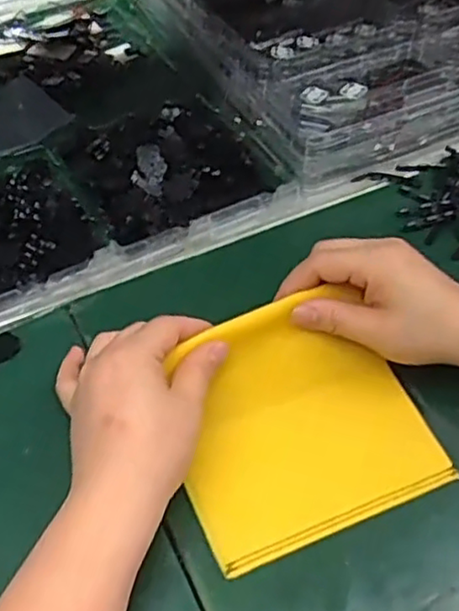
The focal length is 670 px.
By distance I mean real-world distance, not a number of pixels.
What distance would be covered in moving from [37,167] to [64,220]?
87mm

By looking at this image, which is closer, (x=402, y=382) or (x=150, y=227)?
(x=402, y=382)

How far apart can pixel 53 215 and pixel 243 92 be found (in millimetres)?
212

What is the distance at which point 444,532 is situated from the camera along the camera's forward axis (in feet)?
1.305

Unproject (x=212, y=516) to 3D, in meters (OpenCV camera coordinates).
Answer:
(-0.010, 0.120, 0.393)

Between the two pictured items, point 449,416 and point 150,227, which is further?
point 150,227

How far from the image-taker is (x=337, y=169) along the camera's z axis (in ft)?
1.836

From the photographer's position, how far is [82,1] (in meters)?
0.783

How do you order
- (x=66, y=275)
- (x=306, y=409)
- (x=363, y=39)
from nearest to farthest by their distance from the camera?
(x=306, y=409), (x=66, y=275), (x=363, y=39)

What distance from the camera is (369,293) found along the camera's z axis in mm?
420

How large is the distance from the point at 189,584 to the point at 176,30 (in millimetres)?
540

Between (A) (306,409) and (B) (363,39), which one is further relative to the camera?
(B) (363,39)

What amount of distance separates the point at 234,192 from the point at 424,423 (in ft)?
0.765

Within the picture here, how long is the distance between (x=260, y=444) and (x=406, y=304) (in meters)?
0.123

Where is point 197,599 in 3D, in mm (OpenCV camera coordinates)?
(-17, 158, 373)

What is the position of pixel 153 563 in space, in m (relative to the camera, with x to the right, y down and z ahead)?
(-0.042, 0.141, 0.378)

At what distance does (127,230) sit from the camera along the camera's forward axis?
520 millimetres

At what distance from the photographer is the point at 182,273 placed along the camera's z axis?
52.6cm

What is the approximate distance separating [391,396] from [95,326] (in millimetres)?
211

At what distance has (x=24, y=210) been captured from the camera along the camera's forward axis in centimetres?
51.4

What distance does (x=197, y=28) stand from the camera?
66.5 centimetres

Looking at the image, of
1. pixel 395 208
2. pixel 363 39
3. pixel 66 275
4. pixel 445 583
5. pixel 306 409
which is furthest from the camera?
pixel 363 39

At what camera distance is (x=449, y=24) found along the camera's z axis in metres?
0.640
